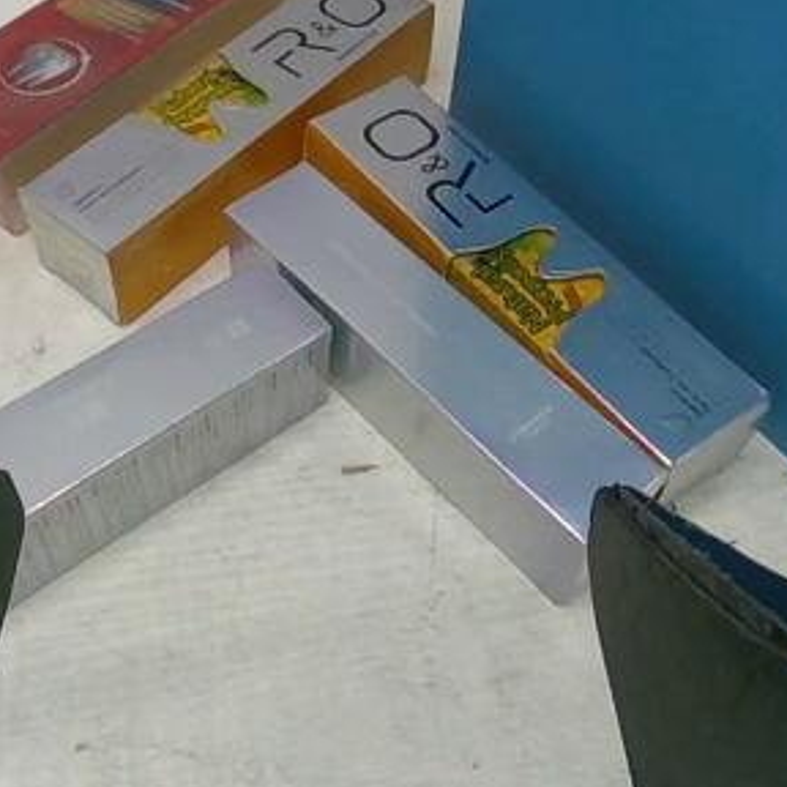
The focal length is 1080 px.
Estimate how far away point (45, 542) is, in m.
0.318
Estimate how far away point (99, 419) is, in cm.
32.1
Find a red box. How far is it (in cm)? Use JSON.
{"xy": [118, 34], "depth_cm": 42.9}
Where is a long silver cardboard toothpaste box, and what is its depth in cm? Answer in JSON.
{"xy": [515, 449], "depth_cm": 31.9}
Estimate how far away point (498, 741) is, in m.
0.311
